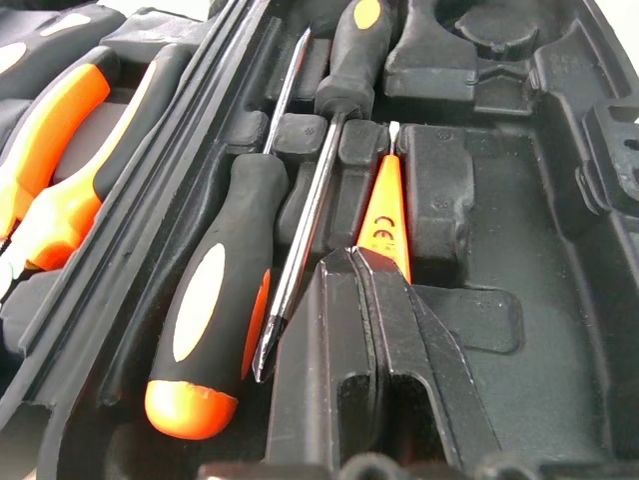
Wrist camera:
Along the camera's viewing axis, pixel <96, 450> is 8.6 cm out.
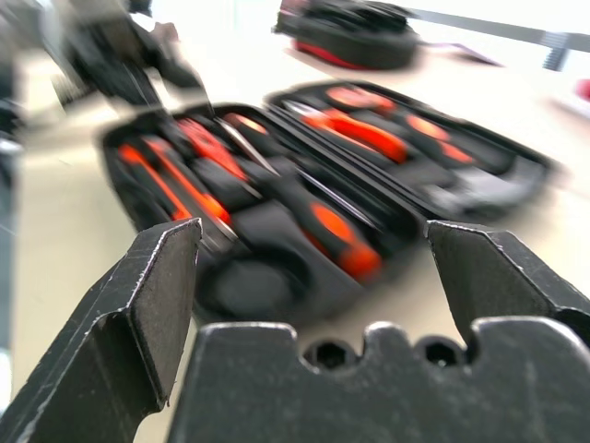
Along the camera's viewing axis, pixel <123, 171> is 24.9 cm out.
